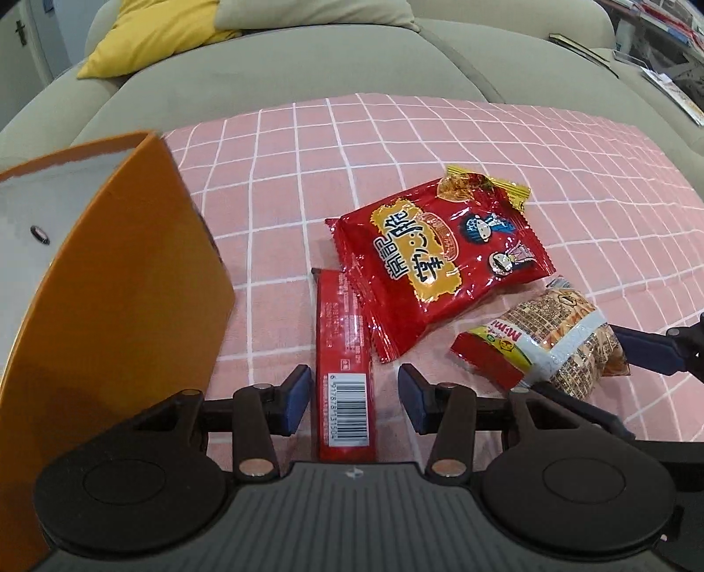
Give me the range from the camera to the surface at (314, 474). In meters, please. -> About 0.060 meters
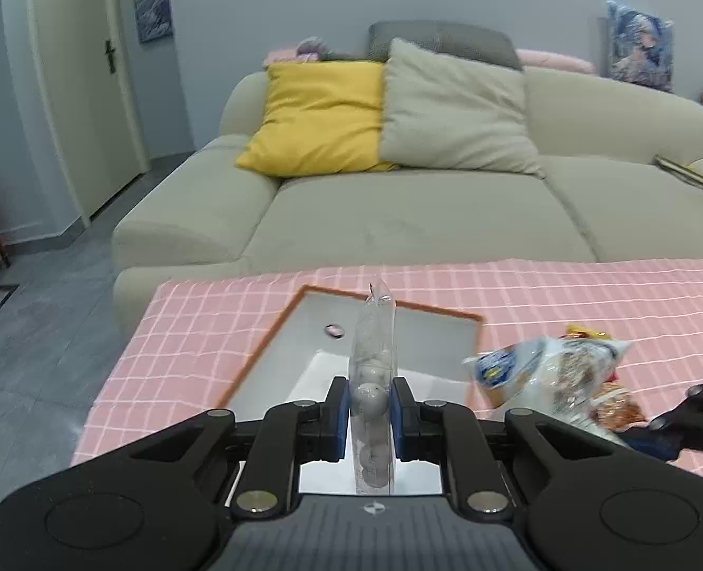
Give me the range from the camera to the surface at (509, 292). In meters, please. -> About 0.598 meters
